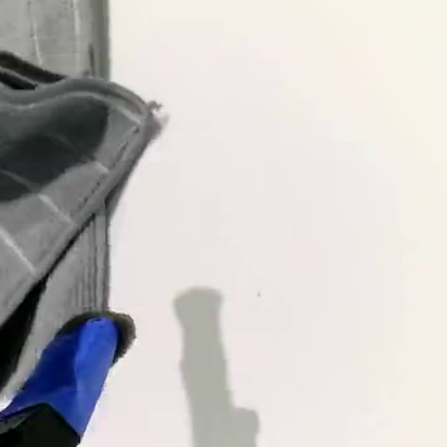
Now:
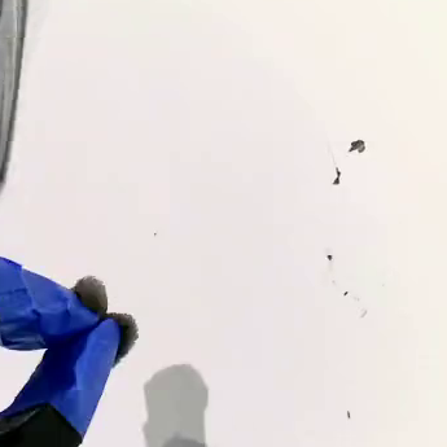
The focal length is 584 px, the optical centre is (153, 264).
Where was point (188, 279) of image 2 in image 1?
[290, 346]
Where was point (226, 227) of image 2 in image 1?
[328, 297]
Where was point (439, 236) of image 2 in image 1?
out of view
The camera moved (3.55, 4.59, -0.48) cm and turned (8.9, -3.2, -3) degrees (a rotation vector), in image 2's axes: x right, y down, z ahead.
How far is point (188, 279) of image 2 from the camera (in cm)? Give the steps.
In image 1: (290, 346)
Lens distortion: small
Corrected for the turn = (290, 346) rotated by (-8.9, 3.2, 3) degrees = (323, 452)
Disparity in y = 452 − 279 = 173 px
Pixels from centre = 452 − 264 = 188 px
Depth = (focal length × move down − pixels from centre × move ahead) ÷ disparity = (584 × 4.59 − 188 × (-0.48)) ÷ 173 = (2680.56 − (-90.24)) ÷ 173 = 2770.8 ÷ 173 = 16.0 cm
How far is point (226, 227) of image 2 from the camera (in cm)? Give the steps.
In image 1: (328, 297)
Lens distortion: small
Corrected for the turn = (328, 297) rotated by (-8.9, 3.2, 3) degrees = (364, 402)
Disparity in y = 402 − 227 = 175 px
Pixels from centre = 402 − 264 = 138 px
Depth = (focal length × move down − pixels from centre × move ahead) ÷ disparity = (584 × 4.59 − 138 × (-0.48)) ÷ 175 = (2680.56 − (-66.24)) ÷ 175 = 2746.8 ÷ 175 = 15.7 cm
